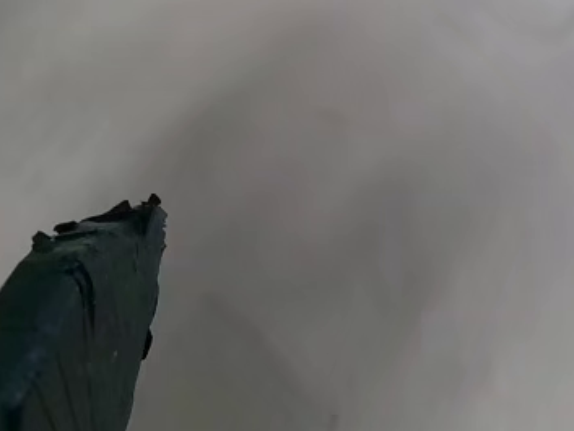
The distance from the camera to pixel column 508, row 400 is 158 mm.
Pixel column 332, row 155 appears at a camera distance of 195 mm.
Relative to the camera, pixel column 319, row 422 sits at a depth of 158 mm.
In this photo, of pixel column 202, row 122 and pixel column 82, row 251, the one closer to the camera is pixel column 82, row 251.
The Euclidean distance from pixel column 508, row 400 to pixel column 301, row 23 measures 139 mm.
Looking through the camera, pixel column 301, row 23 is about 222 mm away.
